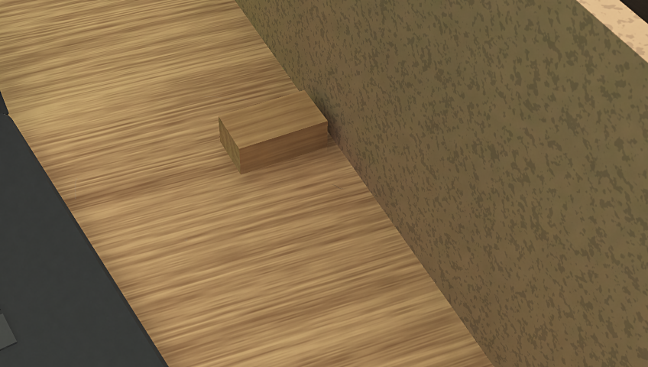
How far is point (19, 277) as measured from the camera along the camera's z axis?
0.39 meters

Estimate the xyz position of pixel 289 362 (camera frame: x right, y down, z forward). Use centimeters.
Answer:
(-1.4, 7.1, 38.1)

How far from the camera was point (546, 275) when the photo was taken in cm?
32.2

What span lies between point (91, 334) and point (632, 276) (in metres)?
0.21

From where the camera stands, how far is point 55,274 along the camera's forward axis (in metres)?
0.40

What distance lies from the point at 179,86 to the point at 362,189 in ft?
0.39

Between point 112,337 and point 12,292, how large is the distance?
49mm

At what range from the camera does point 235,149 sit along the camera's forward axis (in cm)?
45.1

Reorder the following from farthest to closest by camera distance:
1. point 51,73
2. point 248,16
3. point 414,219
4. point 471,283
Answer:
1. point 248,16
2. point 51,73
3. point 414,219
4. point 471,283

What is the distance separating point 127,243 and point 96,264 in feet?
0.09

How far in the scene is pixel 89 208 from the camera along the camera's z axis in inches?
17.30

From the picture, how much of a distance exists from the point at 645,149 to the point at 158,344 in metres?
0.21

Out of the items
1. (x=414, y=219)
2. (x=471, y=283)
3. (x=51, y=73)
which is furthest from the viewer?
(x=51, y=73)

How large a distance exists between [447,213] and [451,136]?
3.7 centimetres

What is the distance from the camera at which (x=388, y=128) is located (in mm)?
408

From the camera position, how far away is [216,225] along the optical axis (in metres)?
0.43

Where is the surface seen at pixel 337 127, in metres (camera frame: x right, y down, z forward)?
(0.006, -0.027, 0.465)

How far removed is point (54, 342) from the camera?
37.1cm

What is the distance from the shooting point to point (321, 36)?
0.45m

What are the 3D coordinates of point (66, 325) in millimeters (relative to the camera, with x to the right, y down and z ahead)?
(-101, 56, 378)

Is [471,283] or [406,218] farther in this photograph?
[406,218]

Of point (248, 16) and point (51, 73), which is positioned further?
point (248, 16)
